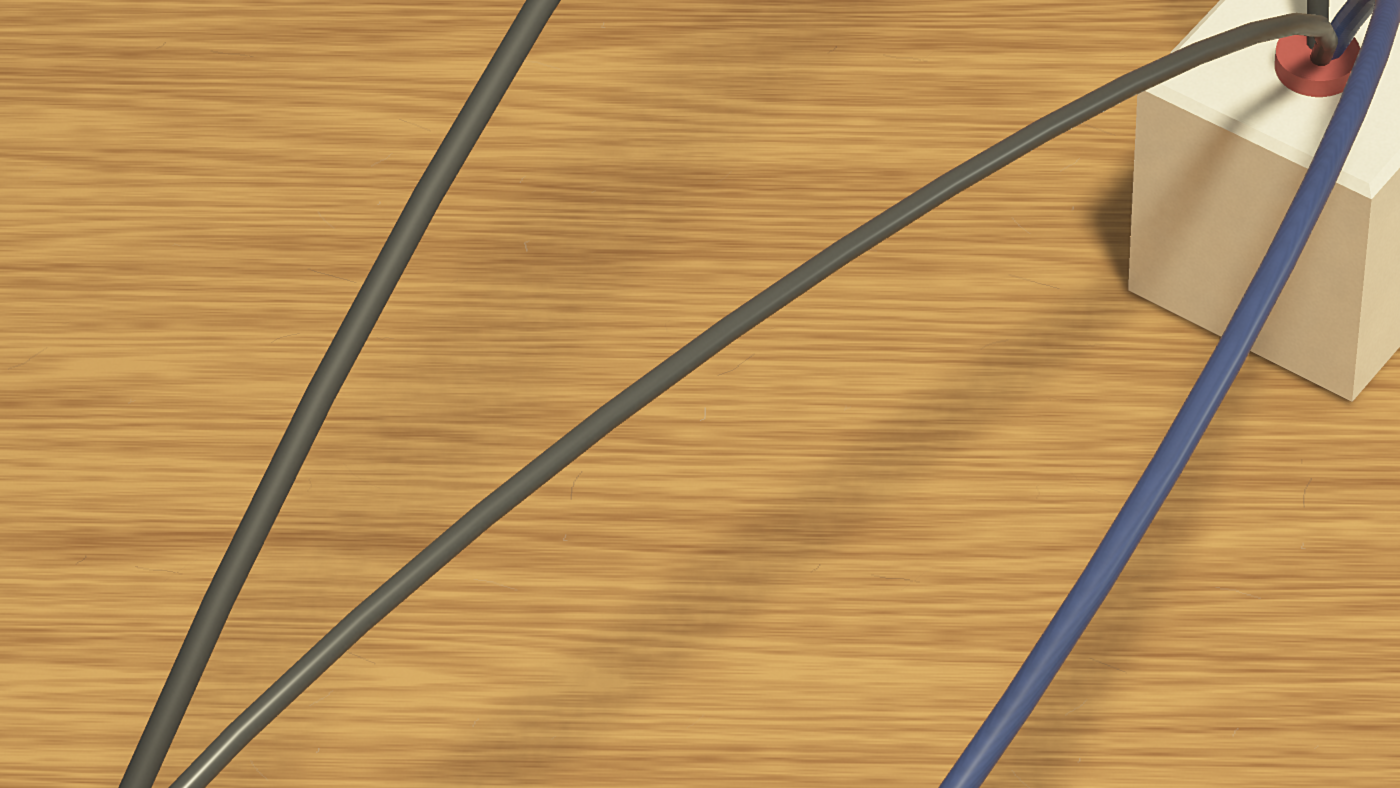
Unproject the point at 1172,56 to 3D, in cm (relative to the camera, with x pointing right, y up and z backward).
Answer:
(9.5, 6.8, -103.7)

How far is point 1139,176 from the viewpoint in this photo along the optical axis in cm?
115.4

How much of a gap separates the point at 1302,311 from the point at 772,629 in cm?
13.9

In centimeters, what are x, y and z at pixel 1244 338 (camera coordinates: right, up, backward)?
(10.2, 1.0, -97.5)

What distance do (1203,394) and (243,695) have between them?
25.2 cm

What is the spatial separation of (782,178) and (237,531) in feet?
1.30

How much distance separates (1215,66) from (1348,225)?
1.86 inches

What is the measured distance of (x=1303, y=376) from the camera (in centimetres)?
116.4

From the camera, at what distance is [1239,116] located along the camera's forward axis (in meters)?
1.12

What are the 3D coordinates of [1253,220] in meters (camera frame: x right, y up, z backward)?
(0.122, 0.038, -1.139)

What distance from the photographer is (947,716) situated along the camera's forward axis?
110.5cm

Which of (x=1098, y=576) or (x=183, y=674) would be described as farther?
(x=1098, y=576)

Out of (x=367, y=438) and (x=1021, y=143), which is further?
(x=367, y=438)

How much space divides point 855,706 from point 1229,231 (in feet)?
0.45

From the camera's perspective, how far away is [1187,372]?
3.834 ft

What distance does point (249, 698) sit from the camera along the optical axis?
111.4cm

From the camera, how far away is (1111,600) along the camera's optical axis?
1125 mm

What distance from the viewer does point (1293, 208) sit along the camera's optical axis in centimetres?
100.0

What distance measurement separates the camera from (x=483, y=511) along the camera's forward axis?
90.7cm

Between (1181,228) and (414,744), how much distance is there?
0.685ft

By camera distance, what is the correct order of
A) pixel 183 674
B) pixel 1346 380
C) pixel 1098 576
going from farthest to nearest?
pixel 1346 380 > pixel 1098 576 > pixel 183 674

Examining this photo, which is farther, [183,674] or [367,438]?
[367,438]

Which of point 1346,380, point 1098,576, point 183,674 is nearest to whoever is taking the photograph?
point 183,674
